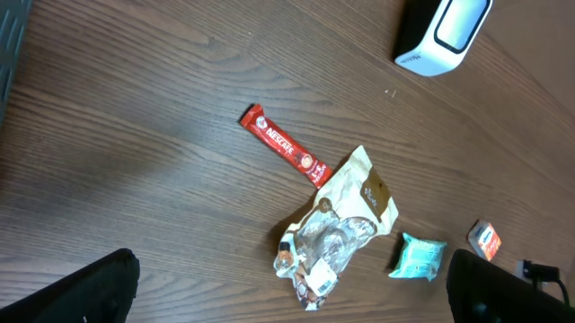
Q1. Is the pale green wipes pack neither right of the centre nor in the exact middle of the photo?
a. yes
b. no
A1. b.

Q2. If the robot turns its camera a little to the left, does the pale green wipes pack move toward the middle of the view?
a. yes
b. no
A2. b.

